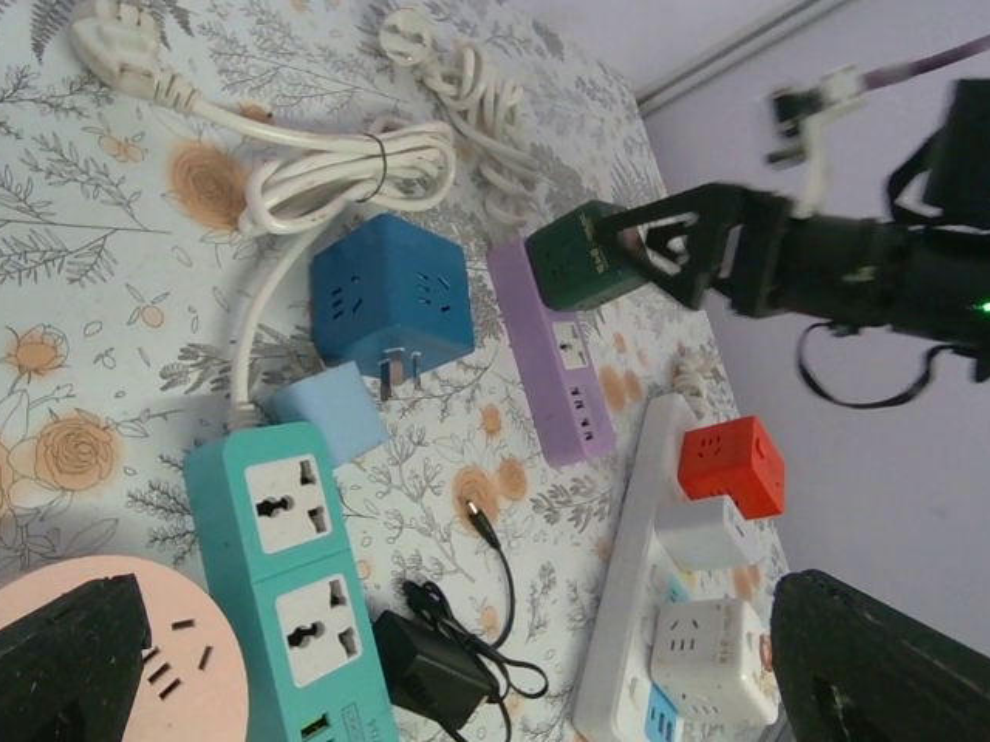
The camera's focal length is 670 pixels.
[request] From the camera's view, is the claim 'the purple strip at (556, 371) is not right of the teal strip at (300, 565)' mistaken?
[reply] yes
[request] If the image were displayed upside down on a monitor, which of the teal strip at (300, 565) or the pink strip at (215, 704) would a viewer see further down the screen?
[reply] the teal strip
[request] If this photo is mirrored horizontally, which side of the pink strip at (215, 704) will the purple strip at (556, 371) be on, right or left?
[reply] left
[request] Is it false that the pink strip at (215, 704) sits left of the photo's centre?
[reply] no
